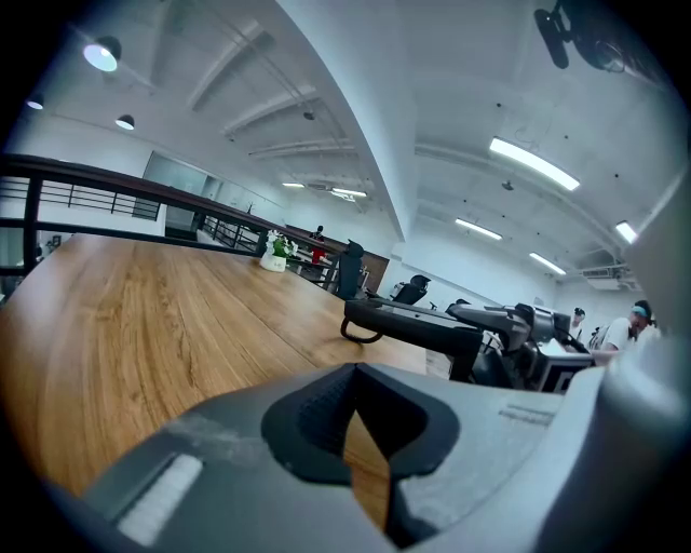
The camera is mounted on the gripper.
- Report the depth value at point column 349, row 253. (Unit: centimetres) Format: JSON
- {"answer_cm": 168}
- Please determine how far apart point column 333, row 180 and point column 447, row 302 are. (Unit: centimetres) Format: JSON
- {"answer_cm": 532}
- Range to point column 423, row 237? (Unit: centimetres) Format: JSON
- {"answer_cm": 473}
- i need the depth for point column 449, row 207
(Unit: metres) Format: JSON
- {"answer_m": 3.79}
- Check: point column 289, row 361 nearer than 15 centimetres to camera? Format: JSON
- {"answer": false}
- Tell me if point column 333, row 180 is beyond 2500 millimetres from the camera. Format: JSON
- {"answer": true}
